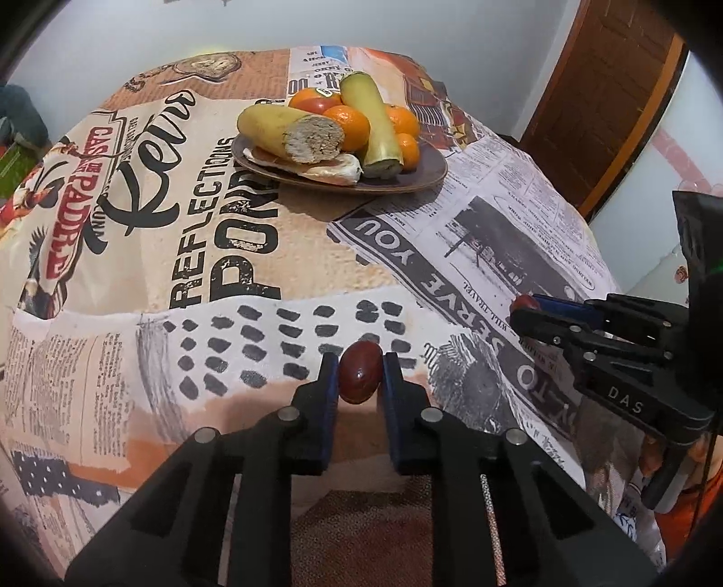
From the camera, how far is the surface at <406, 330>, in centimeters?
Around 14.2 centimeters.
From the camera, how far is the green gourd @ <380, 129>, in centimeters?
Around 18.5 centimeters.
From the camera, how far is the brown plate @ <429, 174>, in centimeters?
Around 20.9 centimeters.
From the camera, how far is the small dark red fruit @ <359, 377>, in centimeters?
Around 11.0 centimeters.
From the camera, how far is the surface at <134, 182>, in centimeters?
Around 17.1 centimeters.
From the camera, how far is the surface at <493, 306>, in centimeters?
Around 17.0 centimeters.
